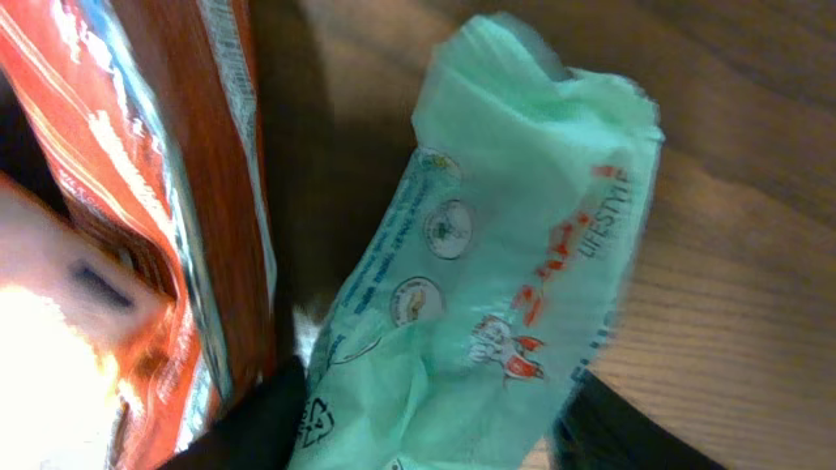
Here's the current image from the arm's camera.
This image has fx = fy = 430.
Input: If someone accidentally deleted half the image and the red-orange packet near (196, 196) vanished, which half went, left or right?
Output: Left
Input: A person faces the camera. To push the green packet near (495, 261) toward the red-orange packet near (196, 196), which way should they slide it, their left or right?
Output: Right
